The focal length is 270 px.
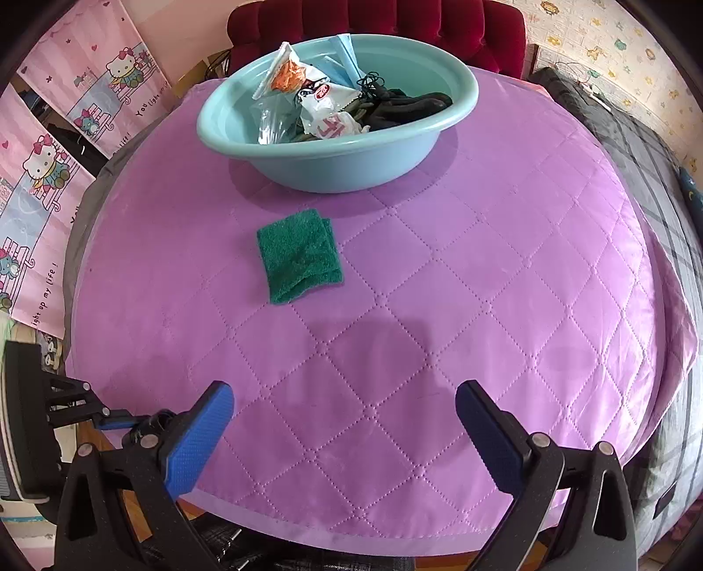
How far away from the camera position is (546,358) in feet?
0.561

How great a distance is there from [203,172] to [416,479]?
1.317ft

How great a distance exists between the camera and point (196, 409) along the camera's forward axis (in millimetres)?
83

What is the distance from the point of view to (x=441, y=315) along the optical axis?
0.198 m

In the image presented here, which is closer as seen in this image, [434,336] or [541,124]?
[434,336]

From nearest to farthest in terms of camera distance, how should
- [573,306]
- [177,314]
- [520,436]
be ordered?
1. [520,436]
2. [573,306]
3. [177,314]

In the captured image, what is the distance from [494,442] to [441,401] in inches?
4.34

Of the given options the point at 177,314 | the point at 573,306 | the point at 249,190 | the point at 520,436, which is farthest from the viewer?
the point at 249,190

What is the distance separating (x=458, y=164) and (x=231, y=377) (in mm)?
301

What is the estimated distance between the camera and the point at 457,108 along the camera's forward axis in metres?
0.145

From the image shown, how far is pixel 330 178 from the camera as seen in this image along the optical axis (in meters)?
0.204

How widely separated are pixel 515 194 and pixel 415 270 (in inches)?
5.55

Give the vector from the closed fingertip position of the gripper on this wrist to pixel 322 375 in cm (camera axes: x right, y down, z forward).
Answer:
(-1.9, 1.7, 7.1)

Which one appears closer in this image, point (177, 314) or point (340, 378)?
point (340, 378)

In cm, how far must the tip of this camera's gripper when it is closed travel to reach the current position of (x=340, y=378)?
7.1

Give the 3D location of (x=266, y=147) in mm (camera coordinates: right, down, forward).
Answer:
(-52, -102, 149)

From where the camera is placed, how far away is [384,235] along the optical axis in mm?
226

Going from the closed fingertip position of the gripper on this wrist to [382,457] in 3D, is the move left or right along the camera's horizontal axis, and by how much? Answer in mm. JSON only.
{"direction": "right", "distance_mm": 25}

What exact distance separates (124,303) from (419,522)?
1.248ft

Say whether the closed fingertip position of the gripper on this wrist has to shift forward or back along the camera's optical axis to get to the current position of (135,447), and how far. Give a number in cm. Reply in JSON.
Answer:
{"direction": "back", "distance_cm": 7.2}

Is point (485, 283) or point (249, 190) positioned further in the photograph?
point (249, 190)

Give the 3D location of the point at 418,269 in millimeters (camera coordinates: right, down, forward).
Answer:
(58, -29, 212)

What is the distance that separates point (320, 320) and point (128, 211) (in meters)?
0.349

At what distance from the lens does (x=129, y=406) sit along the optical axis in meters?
0.211

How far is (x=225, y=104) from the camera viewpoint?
8.29 inches

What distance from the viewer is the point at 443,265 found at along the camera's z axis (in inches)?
8.23

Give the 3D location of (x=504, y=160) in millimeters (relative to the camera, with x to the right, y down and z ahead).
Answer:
(175, -160, 231)
